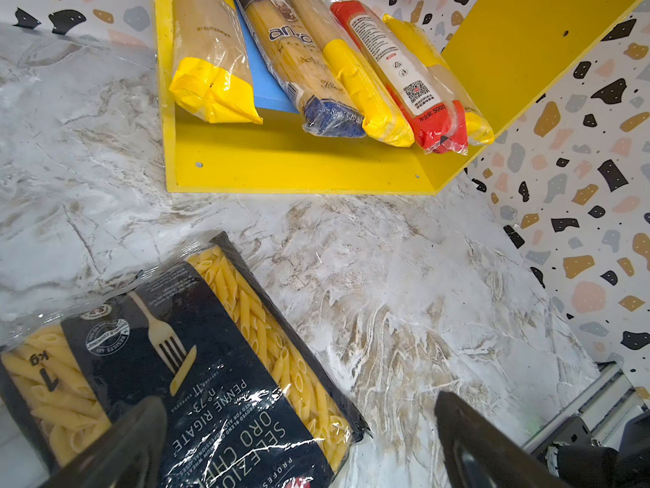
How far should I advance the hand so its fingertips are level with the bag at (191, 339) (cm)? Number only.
12.1
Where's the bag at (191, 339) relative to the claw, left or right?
left
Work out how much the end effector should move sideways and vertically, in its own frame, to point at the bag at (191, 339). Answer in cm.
left 9.3, then down 7.7
